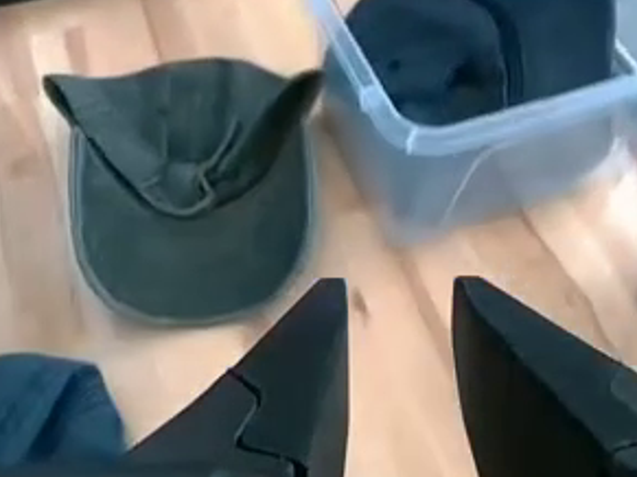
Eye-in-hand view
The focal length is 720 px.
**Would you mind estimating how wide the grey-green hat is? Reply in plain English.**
Best guess: 15.7 cm.

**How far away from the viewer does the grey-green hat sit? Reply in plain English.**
Roughly 53.4 cm.

